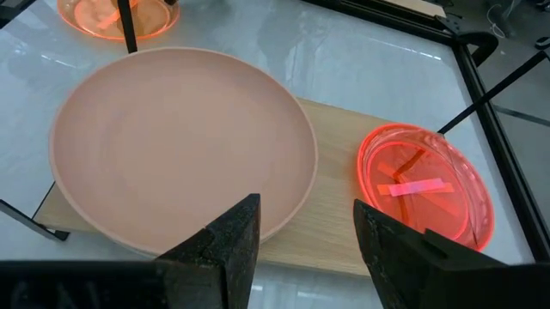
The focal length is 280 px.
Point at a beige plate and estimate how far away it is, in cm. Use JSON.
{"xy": [182, 136], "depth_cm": 23.7}
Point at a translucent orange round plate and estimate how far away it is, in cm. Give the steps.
Pixel: (423, 185)
Edge pixels: (360, 148), (492, 214)
Size in the image = sqrt((492 - 360)**2 + (214 - 148)**2) = 148 px
Real size ~ 15.1 cm
Distance = focal length * real size / size in the image = 280 * 15.1 / 148 = 28.6 cm
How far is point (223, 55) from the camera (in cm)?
26.6
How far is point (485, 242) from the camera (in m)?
0.264
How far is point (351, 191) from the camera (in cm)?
28.3
